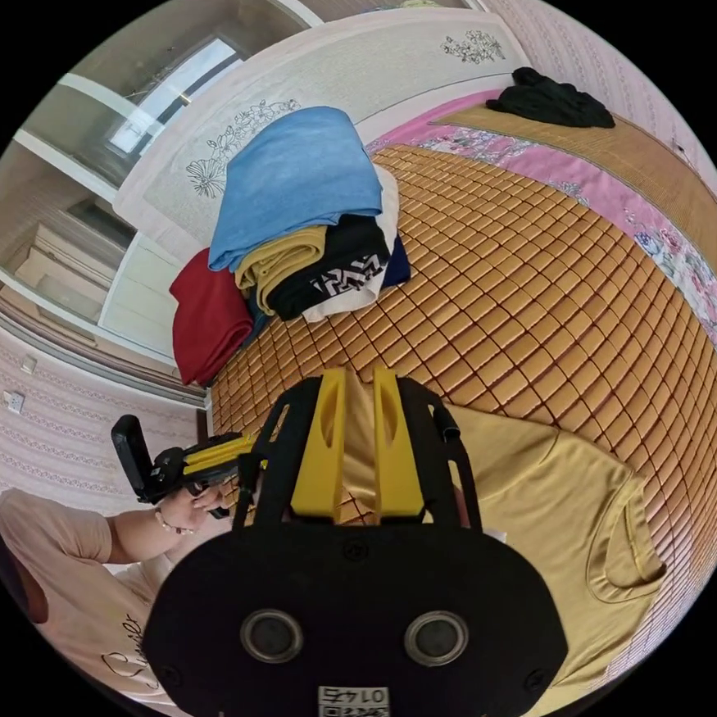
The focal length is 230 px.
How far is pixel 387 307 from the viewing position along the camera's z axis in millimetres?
264

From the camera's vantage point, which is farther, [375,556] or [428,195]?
[428,195]

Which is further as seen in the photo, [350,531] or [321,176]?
[321,176]

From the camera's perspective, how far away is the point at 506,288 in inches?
8.03

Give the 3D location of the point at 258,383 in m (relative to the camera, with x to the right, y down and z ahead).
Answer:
(-0.148, 0.037, 0.321)

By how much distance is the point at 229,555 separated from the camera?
38 mm

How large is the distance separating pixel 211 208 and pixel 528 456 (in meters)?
0.93

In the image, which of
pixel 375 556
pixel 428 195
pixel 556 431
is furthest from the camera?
pixel 428 195

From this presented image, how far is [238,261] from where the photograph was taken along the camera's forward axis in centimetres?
25.4

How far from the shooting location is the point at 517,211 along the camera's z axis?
0.23 meters

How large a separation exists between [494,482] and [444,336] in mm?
141

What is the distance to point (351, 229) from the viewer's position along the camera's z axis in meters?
0.23

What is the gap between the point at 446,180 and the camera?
309 mm

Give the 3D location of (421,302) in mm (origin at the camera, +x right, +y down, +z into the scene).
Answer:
(70, -61, 246)

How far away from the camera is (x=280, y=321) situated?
349 millimetres

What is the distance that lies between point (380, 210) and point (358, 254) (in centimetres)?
5.8

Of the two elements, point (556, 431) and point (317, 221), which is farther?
point (317, 221)

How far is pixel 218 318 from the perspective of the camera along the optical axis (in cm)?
34.4

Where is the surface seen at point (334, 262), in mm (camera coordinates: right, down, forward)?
(-27, -109, 249)

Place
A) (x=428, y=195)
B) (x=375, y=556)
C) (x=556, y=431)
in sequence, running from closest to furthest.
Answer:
1. (x=375, y=556)
2. (x=556, y=431)
3. (x=428, y=195)

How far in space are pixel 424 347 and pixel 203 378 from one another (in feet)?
1.32

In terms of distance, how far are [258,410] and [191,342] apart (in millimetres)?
212

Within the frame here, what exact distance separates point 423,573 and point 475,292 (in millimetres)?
242
